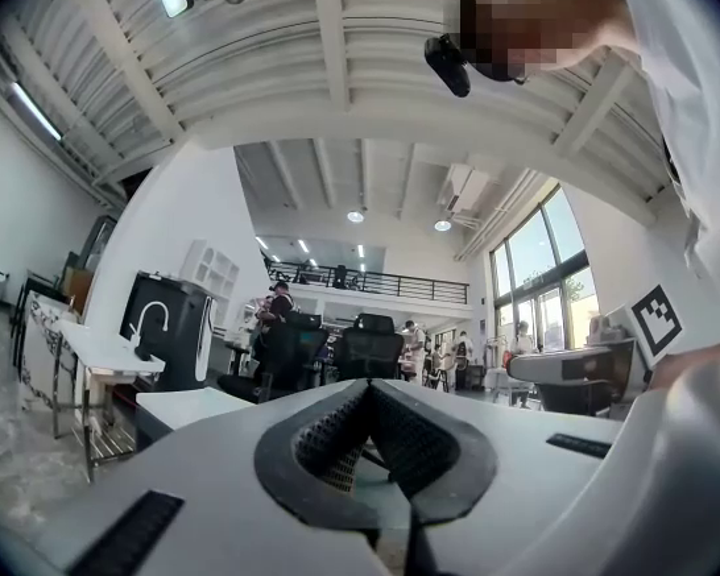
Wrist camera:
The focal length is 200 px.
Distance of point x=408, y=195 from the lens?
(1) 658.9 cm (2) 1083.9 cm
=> (1) 658.9 cm
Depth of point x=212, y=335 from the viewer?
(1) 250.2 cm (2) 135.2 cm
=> (1) 250.2 cm
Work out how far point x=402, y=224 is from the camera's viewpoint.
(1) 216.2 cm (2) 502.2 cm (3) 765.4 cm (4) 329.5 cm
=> (3) 765.4 cm
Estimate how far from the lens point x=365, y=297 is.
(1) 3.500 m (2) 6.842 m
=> (2) 6.842 m
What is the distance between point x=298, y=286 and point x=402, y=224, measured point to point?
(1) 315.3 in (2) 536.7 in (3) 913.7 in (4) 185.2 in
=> (4) 185.2 in
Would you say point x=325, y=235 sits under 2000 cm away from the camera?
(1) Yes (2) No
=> (1) Yes
